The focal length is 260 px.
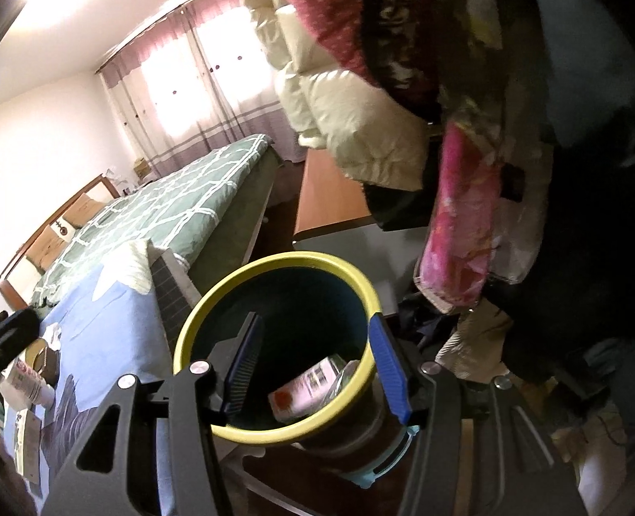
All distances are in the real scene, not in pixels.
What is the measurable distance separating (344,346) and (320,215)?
347mm

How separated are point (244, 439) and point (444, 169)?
9.47 inches

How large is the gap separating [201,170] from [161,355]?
1.666 meters

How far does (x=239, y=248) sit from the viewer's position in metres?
1.162

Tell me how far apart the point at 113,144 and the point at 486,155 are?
385.4cm

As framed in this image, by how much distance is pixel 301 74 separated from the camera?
0.197 metres

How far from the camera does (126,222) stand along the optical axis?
1.408 m

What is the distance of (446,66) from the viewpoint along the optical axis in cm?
9.8

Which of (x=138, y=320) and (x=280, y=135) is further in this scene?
(x=280, y=135)

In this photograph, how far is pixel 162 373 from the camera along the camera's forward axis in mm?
207

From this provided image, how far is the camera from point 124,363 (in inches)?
7.43

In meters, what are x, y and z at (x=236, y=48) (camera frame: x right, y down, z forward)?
(-0.871, -2.263, 1.954)

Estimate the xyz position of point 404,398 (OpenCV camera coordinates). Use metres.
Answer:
(0.026, 0.042, 0.065)

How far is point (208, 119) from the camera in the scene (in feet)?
8.078

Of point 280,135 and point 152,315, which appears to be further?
point 280,135

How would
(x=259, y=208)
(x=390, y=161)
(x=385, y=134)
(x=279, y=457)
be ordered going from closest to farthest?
(x=385, y=134) → (x=390, y=161) → (x=279, y=457) → (x=259, y=208)

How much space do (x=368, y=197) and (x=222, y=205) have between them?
83.6cm

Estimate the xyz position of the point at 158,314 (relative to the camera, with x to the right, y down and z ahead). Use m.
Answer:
(-0.214, 0.077, 0.288)

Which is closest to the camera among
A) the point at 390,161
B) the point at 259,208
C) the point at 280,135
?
the point at 390,161

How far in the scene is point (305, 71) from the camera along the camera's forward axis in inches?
7.52

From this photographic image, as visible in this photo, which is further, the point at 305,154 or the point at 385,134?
the point at 305,154

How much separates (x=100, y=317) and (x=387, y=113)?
1.388 ft

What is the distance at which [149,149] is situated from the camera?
2600mm
